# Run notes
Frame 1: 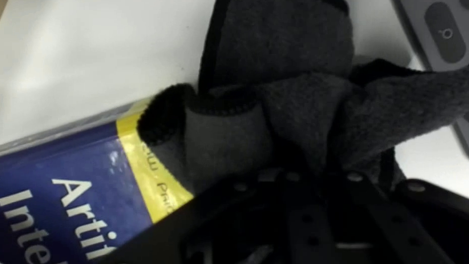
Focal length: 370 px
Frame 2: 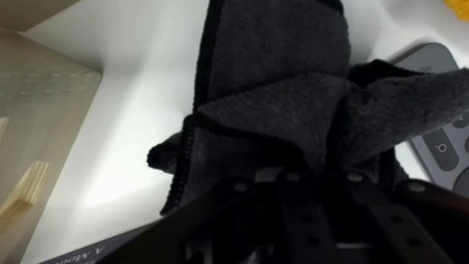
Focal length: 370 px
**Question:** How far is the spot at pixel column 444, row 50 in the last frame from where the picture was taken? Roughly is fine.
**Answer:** roughly 22 centimetres

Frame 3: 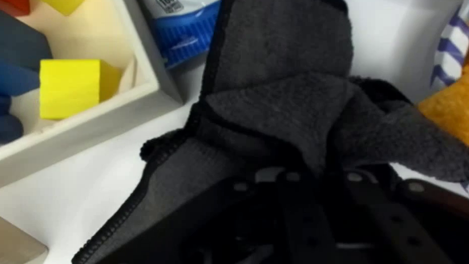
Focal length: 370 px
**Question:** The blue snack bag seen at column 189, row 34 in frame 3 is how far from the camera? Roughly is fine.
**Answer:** roughly 20 centimetres

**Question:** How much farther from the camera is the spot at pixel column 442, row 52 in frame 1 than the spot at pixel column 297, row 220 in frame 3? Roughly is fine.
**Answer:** 9 centimetres

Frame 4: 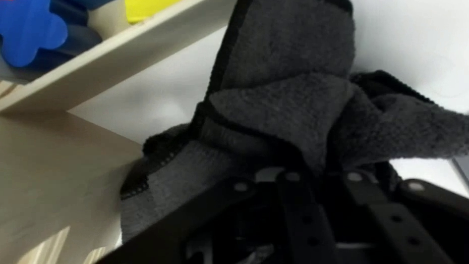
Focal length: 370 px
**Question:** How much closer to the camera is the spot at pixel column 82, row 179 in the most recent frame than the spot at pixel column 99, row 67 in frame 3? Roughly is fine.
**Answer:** 4 centimetres

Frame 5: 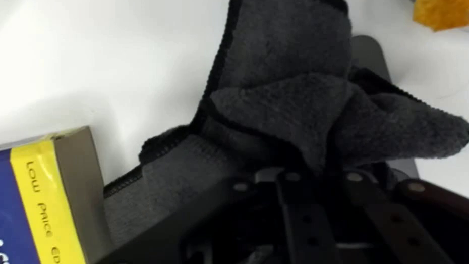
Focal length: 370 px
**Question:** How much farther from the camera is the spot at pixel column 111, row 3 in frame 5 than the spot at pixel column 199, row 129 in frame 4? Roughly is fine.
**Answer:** 8 centimetres

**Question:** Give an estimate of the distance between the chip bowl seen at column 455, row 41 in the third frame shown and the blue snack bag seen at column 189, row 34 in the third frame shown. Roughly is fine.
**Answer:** roughly 13 centimetres

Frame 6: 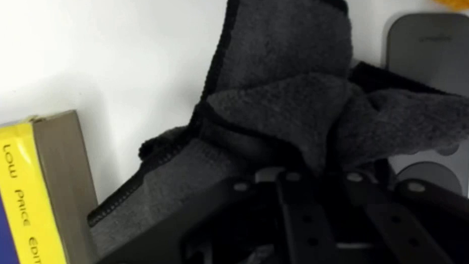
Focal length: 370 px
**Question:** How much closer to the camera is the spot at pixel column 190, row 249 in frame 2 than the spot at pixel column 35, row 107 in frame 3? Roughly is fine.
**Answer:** 11 centimetres

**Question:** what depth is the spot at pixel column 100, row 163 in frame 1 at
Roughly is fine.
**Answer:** roughly 16 centimetres

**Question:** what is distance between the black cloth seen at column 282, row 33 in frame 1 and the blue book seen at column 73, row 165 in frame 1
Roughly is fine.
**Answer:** roughly 10 centimetres

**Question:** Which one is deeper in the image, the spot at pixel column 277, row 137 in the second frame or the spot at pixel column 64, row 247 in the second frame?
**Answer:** the spot at pixel column 64, row 247 in the second frame

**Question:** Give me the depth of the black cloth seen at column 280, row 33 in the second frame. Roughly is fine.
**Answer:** roughly 16 centimetres

